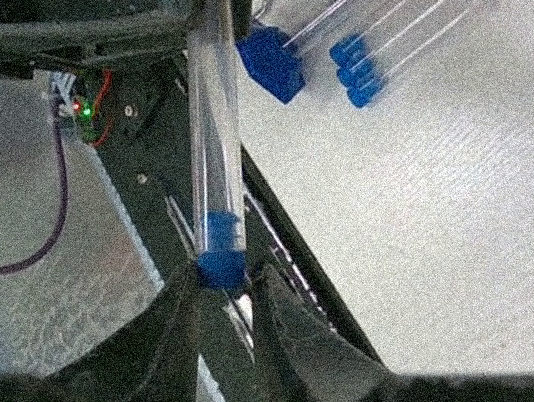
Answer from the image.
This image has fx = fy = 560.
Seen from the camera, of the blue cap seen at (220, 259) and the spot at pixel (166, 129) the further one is the spot at pixel (166, 129).
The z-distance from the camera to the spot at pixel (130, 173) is 18 in.
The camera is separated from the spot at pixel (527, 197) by 10 in.
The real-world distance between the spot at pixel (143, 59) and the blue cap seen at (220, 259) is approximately 3 in.
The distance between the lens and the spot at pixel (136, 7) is 6 in.
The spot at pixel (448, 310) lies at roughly 12 in from the camera.
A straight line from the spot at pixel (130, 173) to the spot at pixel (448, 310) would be 11 in long.
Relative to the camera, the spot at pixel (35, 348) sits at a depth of 23 in.
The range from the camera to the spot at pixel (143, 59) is 7 in.
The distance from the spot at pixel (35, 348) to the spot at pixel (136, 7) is 21 in.
